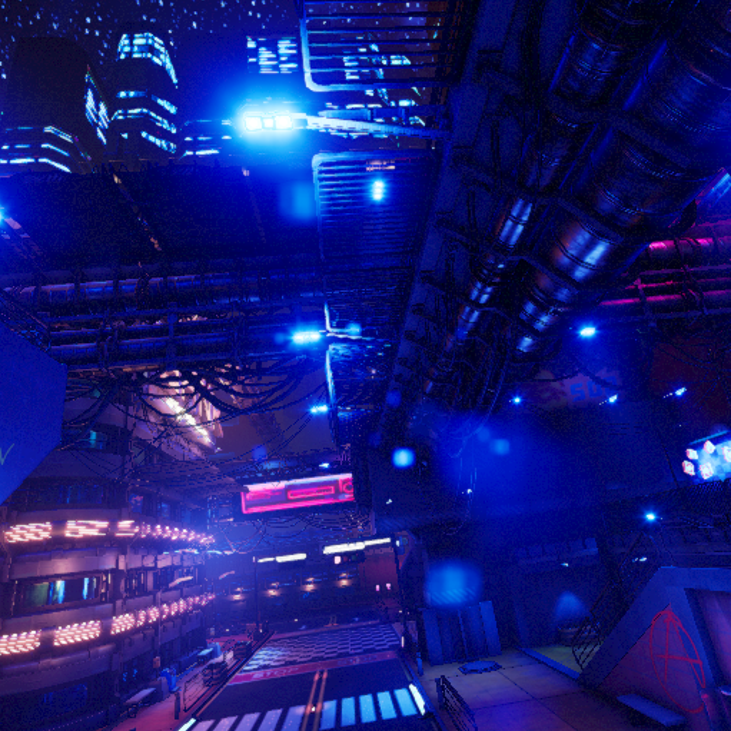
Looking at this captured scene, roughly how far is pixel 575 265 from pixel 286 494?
42.5m

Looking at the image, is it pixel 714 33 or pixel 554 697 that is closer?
pixel 714 33

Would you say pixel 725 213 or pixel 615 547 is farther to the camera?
pixel 615 547

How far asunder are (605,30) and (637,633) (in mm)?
16359

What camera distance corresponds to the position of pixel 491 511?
28.8m

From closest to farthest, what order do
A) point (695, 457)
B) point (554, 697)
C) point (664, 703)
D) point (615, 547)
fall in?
1. point (664, 703)
2. point (554, 697)
3. point (615, 547)
4. point (695, 457)

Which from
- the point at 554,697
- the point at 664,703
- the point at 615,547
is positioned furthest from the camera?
the point at 615,547

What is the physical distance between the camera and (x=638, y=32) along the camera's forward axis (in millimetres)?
5301

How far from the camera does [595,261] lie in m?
8.14

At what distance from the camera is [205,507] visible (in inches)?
1595

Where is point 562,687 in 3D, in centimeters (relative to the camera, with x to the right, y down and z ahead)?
(810, 1320, 1801)

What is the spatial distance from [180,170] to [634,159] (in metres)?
14.3

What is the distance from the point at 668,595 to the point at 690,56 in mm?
13426

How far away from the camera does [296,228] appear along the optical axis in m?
19.3

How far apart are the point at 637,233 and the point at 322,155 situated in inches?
207

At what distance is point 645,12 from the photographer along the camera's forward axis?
5.07 meters

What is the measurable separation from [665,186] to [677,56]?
1.66m

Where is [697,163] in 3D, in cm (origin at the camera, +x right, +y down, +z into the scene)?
(423, -256, 586)

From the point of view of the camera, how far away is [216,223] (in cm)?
1858

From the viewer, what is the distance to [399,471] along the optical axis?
27.9 metres

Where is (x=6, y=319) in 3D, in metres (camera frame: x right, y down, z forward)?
(-14.63, -1.82, 19.11)

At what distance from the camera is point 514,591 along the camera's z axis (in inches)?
1010

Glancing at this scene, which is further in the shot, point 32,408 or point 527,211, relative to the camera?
point 32,408
